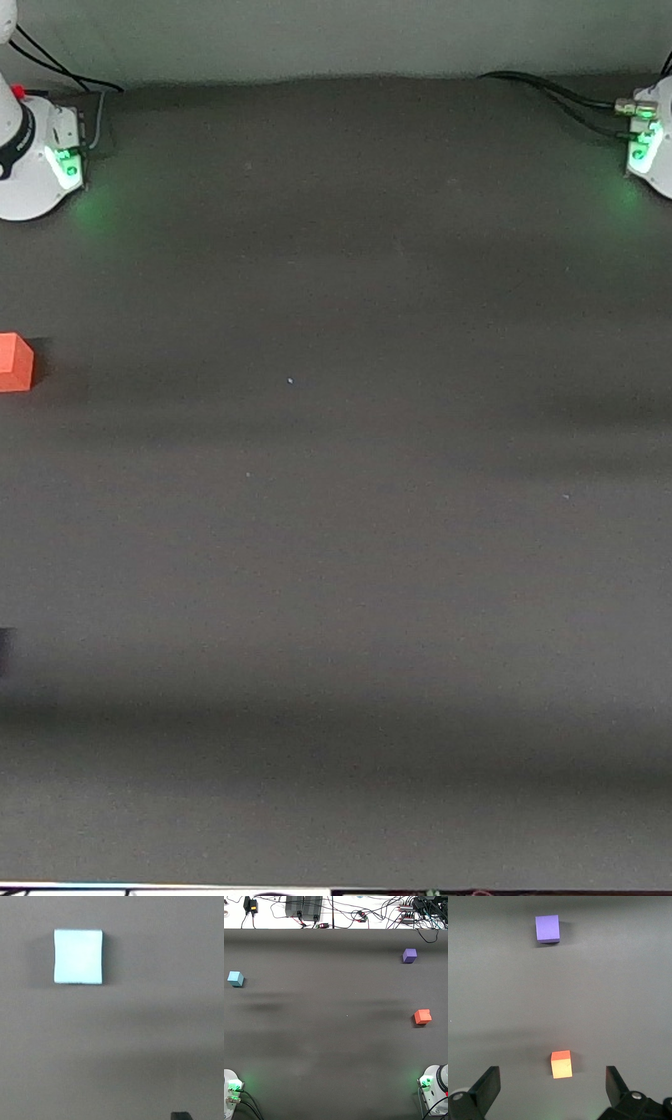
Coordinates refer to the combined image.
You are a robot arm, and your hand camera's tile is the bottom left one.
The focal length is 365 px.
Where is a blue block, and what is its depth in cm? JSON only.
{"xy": [78, 956], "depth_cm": 44.6}
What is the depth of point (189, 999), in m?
0.499
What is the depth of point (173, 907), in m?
0.475
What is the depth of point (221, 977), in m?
0.492
